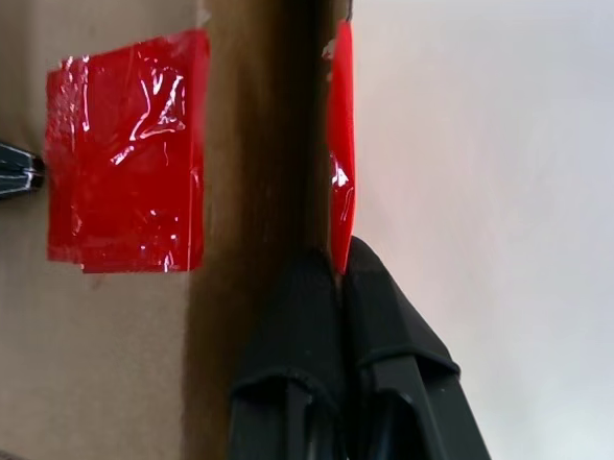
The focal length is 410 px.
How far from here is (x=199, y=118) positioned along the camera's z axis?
3.12 inches

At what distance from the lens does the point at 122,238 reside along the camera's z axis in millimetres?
84

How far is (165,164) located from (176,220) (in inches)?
0.46

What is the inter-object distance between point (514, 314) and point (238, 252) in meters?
0.099

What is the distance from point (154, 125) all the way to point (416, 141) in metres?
0.092

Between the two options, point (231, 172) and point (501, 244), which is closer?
point (231, 172)

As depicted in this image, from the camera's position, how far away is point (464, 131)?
0.458 ft

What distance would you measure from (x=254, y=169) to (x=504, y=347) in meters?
0.103

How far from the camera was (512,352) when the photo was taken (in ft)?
0.443

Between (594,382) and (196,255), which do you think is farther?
(594,382)

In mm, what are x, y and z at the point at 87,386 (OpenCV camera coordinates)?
(-46, 33, 86)

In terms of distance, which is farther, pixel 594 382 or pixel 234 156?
pixel 594 382

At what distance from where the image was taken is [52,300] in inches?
3.65

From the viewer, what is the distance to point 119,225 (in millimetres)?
85

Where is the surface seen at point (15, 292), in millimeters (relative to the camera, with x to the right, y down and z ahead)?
(-71, 15, 98)

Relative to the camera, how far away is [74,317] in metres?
0.089

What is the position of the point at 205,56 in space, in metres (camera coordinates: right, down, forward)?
(-0.020, -0.034, 0.079)

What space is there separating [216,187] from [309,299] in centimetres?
3.2

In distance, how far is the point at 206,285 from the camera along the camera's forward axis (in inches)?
3.24

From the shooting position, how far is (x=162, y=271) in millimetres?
81

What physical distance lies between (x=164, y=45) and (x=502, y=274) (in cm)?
12.1
